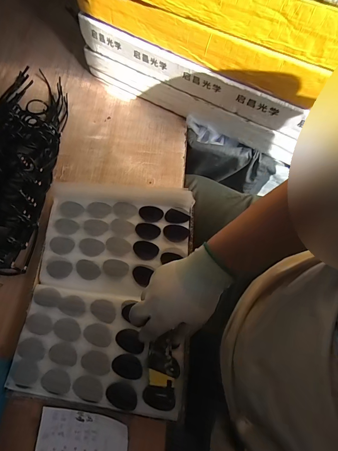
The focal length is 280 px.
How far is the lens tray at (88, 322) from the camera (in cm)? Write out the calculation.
Opposite edges: (98, 185), (98, 407)
Actual size: about 40.0 cm
Size in pixels = 407 - 185 = 222 px
Depth = focal length * actual size / size in pixels = 280 * 40.0 / 222 = 50.5 cm
